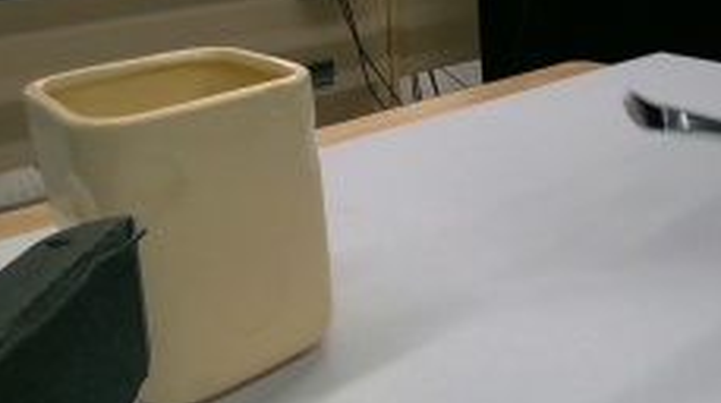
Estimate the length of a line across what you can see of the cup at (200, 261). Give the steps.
True size: about 13.3 cm
Endpoints: (159, 53), (226, 390)
Size in pixels = sqrt((226 - 159)^2 + (390 - 53)^2) = 344 px
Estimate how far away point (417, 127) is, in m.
0.517
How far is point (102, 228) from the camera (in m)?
0.085
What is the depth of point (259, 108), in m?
0.217
